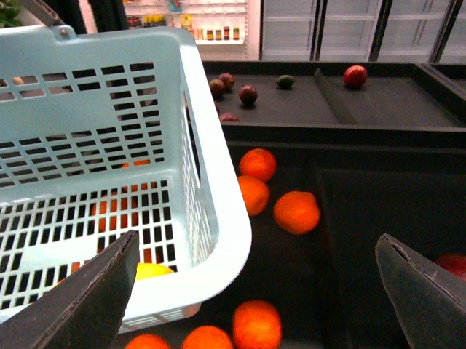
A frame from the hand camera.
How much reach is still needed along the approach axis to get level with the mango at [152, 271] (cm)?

12.9

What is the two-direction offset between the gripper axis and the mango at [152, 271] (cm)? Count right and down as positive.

-9.0, 15.8

